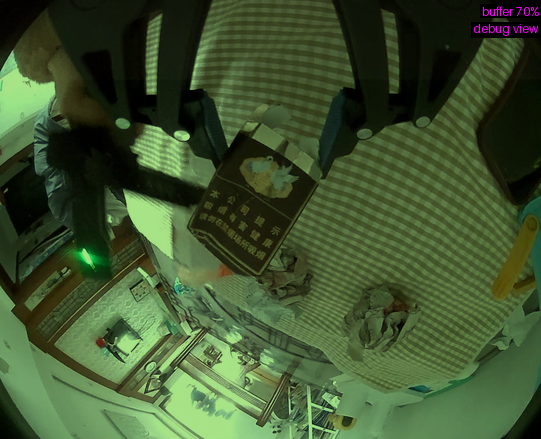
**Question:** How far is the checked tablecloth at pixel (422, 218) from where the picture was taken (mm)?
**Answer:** 142 mm or so.

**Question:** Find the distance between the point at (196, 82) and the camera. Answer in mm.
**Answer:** Somewhere near 178 mm.

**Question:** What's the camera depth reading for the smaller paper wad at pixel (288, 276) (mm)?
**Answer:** That's 210 mm.

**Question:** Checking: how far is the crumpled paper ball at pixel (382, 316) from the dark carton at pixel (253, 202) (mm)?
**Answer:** Best guess: 163 mm.

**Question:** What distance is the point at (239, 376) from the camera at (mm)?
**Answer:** 597 mm from the camera.

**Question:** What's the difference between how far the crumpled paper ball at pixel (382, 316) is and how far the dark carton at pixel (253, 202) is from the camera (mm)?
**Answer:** The crumpled paper ball at pixel (382, 316) sits 61 mm further back.

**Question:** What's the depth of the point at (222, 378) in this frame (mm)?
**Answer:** That's 585 mm.

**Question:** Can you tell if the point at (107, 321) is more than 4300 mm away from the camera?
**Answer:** no

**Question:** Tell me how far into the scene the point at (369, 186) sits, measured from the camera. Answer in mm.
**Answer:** It's about 156 mm away.

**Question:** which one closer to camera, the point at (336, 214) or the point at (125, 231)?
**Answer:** Looks like the point at (336, 214).

